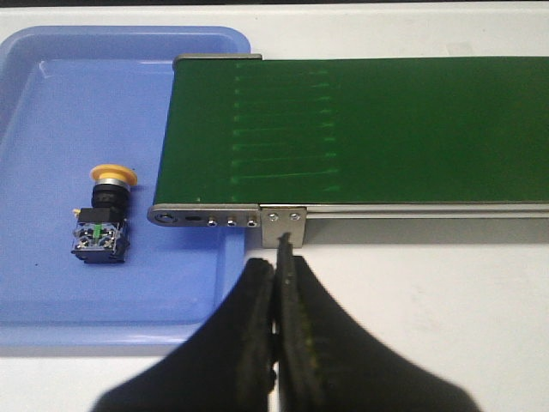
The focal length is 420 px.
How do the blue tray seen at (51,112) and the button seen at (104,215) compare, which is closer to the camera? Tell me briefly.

The button is nearer.

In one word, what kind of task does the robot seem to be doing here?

Assembly

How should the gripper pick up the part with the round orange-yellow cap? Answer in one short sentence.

Grip it gently by the sides of its black body so that the cap isn't pressed.

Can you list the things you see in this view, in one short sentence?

There is a blue tray, a push button with an orange-yellow cap on a black body, a green board with a metal edge, a white surface and the dark gripper.

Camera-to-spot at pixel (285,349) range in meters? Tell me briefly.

0.080 m or so.

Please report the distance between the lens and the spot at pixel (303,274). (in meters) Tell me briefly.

It's about 0.104 m away.

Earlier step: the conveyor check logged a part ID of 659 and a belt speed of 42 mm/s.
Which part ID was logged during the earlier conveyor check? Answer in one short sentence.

The part ID logged was 659.

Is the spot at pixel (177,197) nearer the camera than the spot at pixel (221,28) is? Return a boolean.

true

